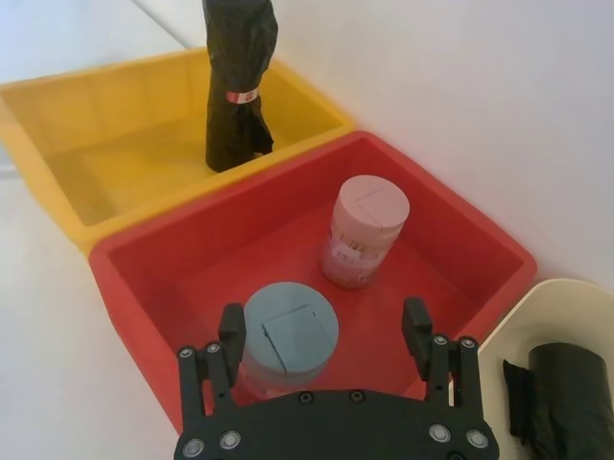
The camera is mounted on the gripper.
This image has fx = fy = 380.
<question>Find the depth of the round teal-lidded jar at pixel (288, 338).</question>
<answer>180 millimeters.</answer>
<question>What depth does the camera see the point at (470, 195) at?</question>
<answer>296 millimeters.</answer>
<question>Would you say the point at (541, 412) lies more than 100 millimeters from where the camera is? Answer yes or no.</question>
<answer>Yes.</answer>
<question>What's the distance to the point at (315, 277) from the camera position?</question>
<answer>301 millimeters.</answer>
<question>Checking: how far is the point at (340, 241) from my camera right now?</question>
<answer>263 millimeters.</answer>
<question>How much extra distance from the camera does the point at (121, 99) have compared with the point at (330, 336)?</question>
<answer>156 millimeters.</answer>
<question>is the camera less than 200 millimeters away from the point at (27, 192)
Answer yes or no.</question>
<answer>No.</answer>
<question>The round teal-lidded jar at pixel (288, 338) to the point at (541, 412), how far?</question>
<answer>178 millimeters.</answer>
